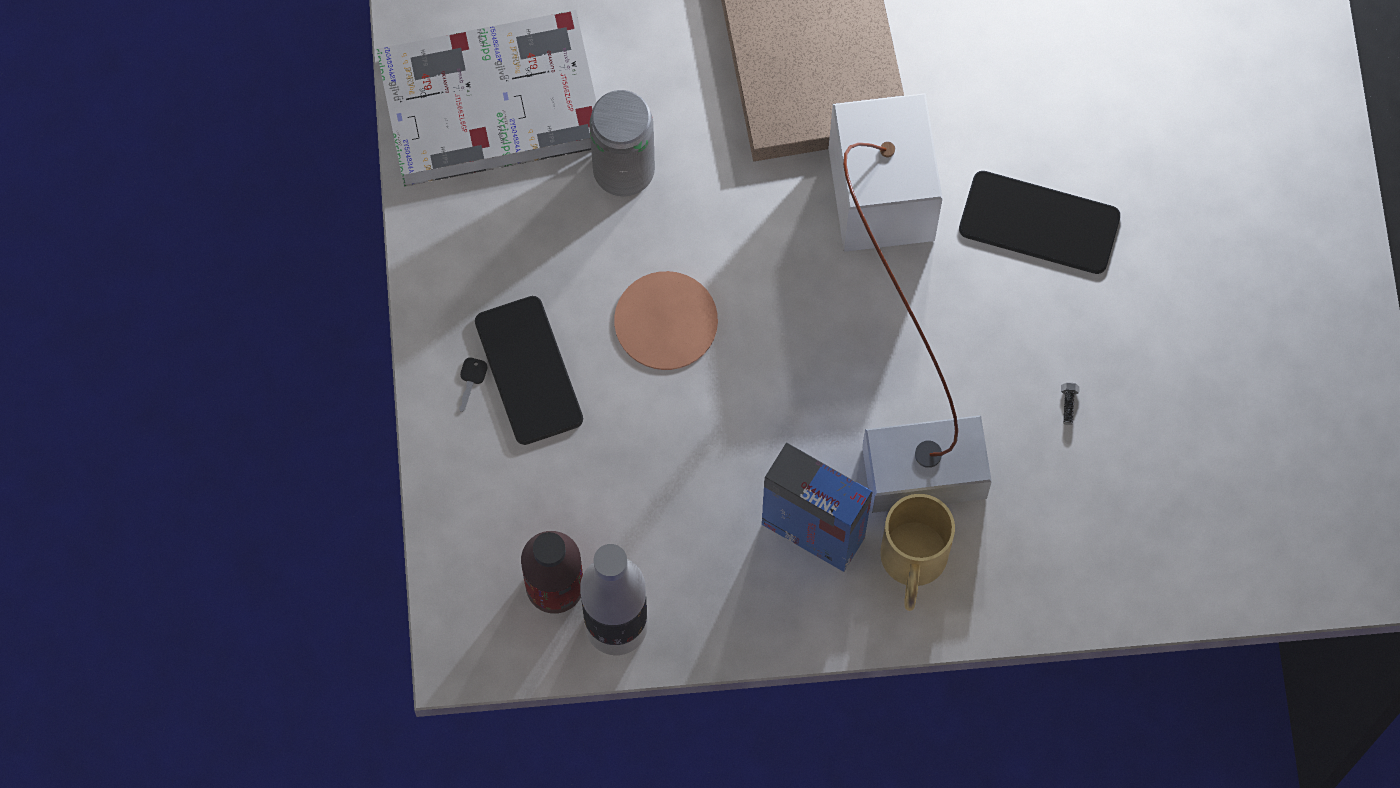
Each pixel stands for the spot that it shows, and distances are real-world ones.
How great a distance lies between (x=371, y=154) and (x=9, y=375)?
532mm

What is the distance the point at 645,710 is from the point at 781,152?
947 millimetres

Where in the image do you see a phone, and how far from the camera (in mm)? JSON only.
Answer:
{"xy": [1039, 222], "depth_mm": 3363}

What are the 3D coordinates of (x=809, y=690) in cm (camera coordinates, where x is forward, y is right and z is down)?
(408.9, 13.2, 35.8)

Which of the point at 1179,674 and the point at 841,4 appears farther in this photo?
the point at 1179,674

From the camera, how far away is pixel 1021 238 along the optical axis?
3.36m

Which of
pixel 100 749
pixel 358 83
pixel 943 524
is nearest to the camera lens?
pixel 943 524

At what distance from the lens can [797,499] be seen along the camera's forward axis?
3127mm

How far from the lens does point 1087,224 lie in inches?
132.37

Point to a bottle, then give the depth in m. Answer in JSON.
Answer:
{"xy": [552, 571], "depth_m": 3.143}

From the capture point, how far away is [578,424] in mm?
3298

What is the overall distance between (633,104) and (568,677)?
553mm

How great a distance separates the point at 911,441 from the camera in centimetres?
323.6

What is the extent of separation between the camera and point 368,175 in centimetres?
430.0

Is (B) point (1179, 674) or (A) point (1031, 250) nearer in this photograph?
(A) point (1031, 250)

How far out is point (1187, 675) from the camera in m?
4.09

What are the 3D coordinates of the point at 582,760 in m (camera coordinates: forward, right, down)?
(4.062, -0.141, 0.439)

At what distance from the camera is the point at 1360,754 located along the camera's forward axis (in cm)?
377.0

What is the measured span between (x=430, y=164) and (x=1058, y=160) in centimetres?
62.7
